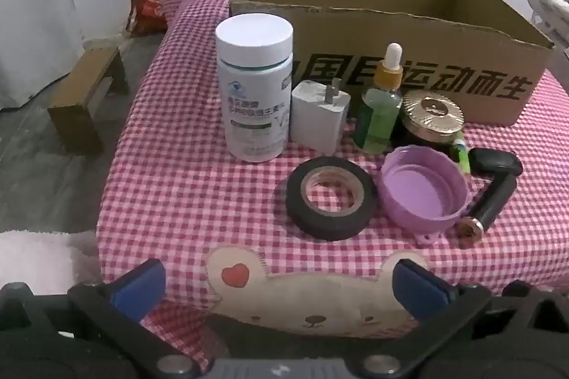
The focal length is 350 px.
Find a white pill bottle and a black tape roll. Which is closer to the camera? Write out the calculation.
White pill bottle: at (253, 43), depth ≈ 20.7 cm
Black tape roll: at (319, 223), depth ≈ 23.5 cm
Comparison: 20.7 < 23.5
Closer: white pill bottle
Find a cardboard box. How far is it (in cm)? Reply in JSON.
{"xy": [332, 18], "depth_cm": 24.2}
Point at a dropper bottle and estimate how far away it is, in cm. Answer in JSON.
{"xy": [382, 98], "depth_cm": 25.8}
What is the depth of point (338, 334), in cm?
25.8
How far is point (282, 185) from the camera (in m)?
0.271
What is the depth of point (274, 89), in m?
0.234
